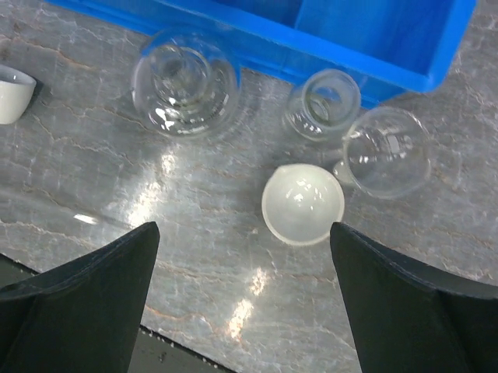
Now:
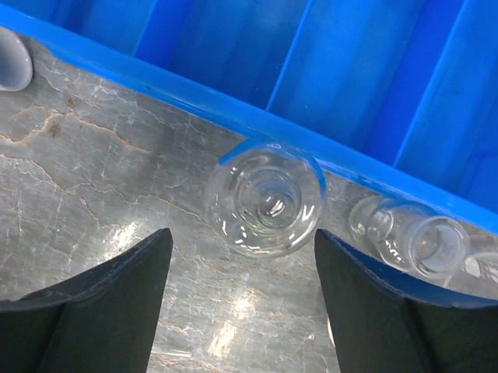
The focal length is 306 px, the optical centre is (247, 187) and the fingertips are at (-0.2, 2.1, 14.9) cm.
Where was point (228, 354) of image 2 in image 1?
[179, 252]
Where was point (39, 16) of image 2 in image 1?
out of view
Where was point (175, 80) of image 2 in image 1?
out of view
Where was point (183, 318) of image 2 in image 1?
[136, 221]
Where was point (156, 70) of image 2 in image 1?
out of view
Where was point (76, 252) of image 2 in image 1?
[35, 165]
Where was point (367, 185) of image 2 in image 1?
[292, 79]
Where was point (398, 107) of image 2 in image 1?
out of view
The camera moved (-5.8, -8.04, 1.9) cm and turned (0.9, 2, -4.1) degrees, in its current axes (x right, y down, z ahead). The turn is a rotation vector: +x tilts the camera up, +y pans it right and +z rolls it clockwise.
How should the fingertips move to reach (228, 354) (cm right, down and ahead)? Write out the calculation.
Match in image 1: (179, 252)
Lens distortion: small
Corrected for the turn = (179, 252) rotated by (-0.9, -2, 4.1) degrees = (163, 252)
Disparity in y = 252 - 354 = -102 px
Pixels from centre = 252 - 187 = 65 px
Depth = (focal length * move down - pixels from centre * move ahead) / disparity = (306 * (-8.04) - 65 * 1.9) / (-102) = (-2460.24 - 123.5) / (-102) = -2583.74 / (-102) = 25.3 cm
Right of the camera ≈ -1.6 cm
Down from the camera ≈ 14.0 cm
Offset = (right, down, depth) - fingertips = (-1.6, 14.0, 25.3) - (-0.2, 2.1, 14.9) = (-1.4, 11.9, 10.4) cm
Between the fingers? no
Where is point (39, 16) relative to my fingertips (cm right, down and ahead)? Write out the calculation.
Match in image 1: out of view, so can't triangulate
Depth ≈ 19.8 cm
Right of the camera ≈ -13.7 cm
Down from the camera ≈ -11.2 cm
Offset = (right, down, depth) - fingertips = (-13.7, -11.2, 19.8) - (-0.2, 2.1, 14.9) = (-13.5, -13.3, 4.9) cm
Between the fingers? no
